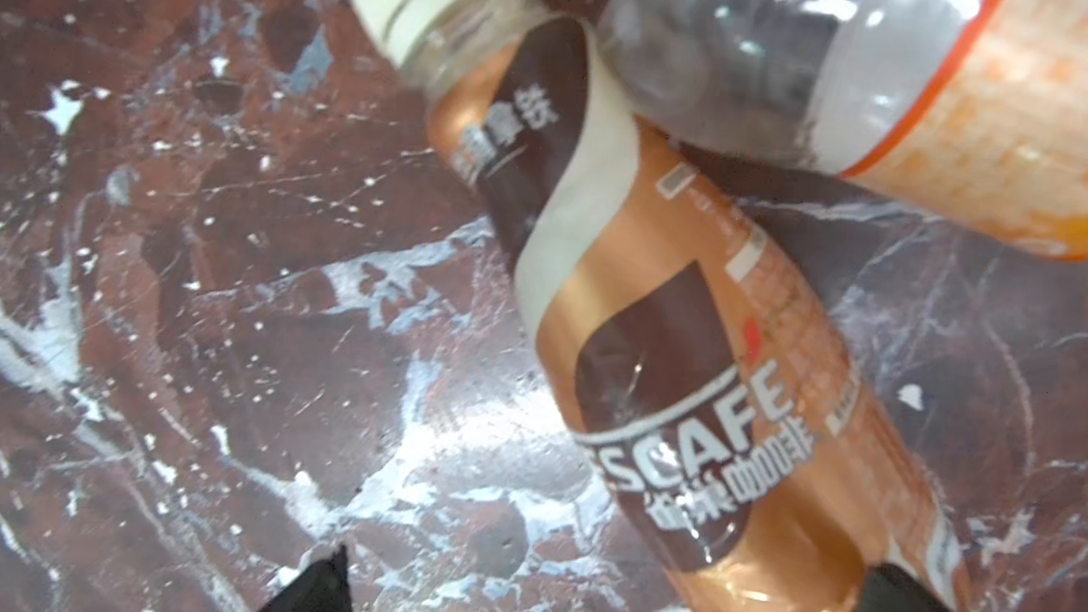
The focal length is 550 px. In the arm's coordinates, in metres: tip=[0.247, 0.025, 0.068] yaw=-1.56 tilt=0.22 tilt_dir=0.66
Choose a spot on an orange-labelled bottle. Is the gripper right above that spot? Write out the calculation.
Orange-labelled bottle: pixel (1017, 36)
Going straight down, the gripper lands at: (631, 398)
Gap right in the image ≈ 0.051 m
Gap up in the image ≈ 0.082 m
Image right, in the arm's axes = (cos(yaw), sin(yaw)) = (cos(-1.56), sin(-1.56)) = (0.011, -1.000)
Image up, in the arm's axes = (-sin(yaw), cos(yaw)) = (1.000, 0.011)
Move = gap right × image right + gap up × image up = 0.051 × (0.011, -1.000) + 0.082 × (1.000, 0.011) = (0.083, -0.050) m
Goal = tip + move = (0.247, 0.025) + (0.083, -0.050) = (0.330, -0.025) m
Distance to move = √(0.083² + (-0.050)²) = 0.097 m
Lined up (within 0.02 m)? 0.097 ≥ 0.02, so no
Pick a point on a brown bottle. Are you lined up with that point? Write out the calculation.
Brown bottle: pixel (698, 391)
Going straight down, the gripper lands at: (631, 398)
Gap right in the image ≈ 0.015 m
Gap up in the image ≈ 0.030 m
Image right, in the arm's axes = (cos(yaw), sin(yaw)) = (cos(-1.56), sin(-1.56)) = (0.011, -1.000)
Image up, in the arm's axes = (-sin(yaw), cos(yaw)) = (1.000, 0.011)
Move = gap right × image right + gap up × image up = 0.015 × (0.011, -1.000) + 0.030 × (1.000, 0.011) = (0.030, -0.015) m
Goal = tip + move = (0.247, 0.025) + (0.030, -0.015) = (0.277, 0.010) m
Distance to move = √(0.030² + (-0.015)²) = 0.034 m
Lined up (within 0.02 m)? 0.034 ≥ 0.02, so no
